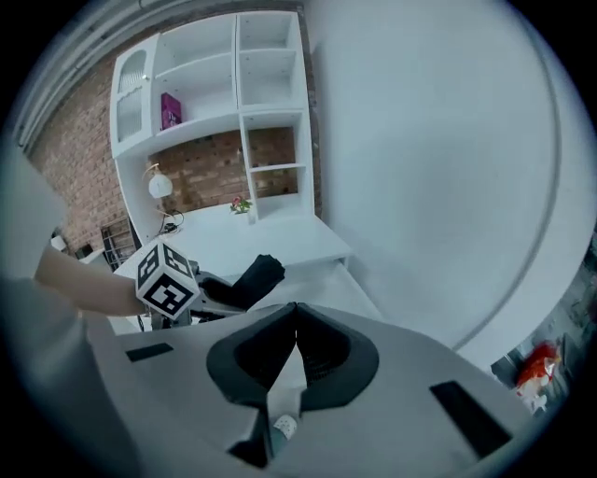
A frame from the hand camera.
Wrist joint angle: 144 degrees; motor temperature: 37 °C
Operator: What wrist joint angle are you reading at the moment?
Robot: 144 degrees
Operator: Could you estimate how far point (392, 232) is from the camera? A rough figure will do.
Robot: 17 inches.
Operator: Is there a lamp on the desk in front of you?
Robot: Yes, there is.
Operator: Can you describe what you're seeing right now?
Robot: I see a white desk with shelves and a glass-door cabinet against a brick wall, a person's arm beside another gripper with a marker cube, and my own black gripper fingers in front.
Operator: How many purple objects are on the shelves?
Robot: There is one purple object on the shelves.
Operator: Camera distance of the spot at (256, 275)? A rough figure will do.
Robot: 10 inches.
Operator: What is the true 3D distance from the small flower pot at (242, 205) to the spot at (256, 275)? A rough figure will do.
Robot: 17 inches.
